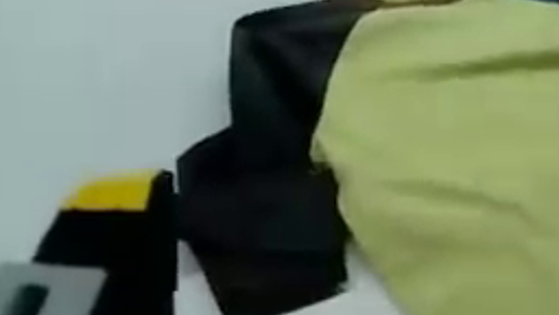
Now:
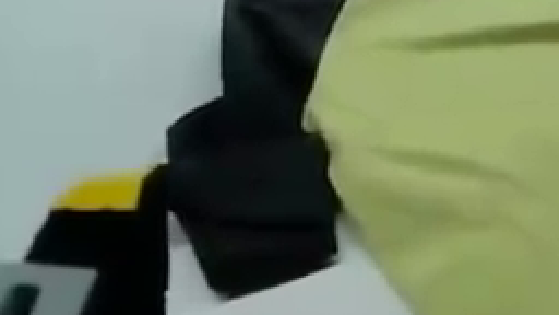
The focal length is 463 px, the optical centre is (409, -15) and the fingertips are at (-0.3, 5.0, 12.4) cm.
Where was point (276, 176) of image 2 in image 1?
[285, 208]
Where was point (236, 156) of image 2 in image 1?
[246, 188]
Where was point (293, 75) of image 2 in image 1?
[300, 106]
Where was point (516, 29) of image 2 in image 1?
[519, 57]
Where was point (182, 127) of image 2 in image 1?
[191, 158]
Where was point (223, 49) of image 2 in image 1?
[231, 79]
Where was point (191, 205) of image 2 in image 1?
[203, 236]
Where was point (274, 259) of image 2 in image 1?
[284, 288]
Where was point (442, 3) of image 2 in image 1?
[446, 31]
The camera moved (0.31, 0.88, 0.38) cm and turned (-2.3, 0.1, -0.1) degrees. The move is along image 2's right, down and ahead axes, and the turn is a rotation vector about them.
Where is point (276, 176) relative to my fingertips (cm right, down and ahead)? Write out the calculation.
Same point in image 1: (285, 208)
Lens distortion: too large to triangulate
Estimated depth ≈ 21.4 cm
Right of the camera ≈ -6.8 cm
Down from the camera ≈ 9.7 cm
Offset = (right, down, depth) − fingertips = (-6.8, 9.7, 21.4) − (-0.3, 5.0, 12.4) = (-6.5, 4.7, 9.0) cm
If I closed now, would that point be between the fingertips? no
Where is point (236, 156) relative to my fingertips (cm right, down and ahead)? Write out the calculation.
Same point in image 1: (246, 188)
Lens distortion: too large to triangulate
Estimated depth ≈ 22.2 cm
Right of the camera ≈ -9.2 cm
Down from the camera ≈ 9.1 cm
Offset = (right, down, depth) − fingertips = (-9.2, 9.1, 22.2) − (-0.3, 5.0, 12.4) = (-8.9, 4.1, 9.8) cm
If I closed now, would that point be between the fingertips? no
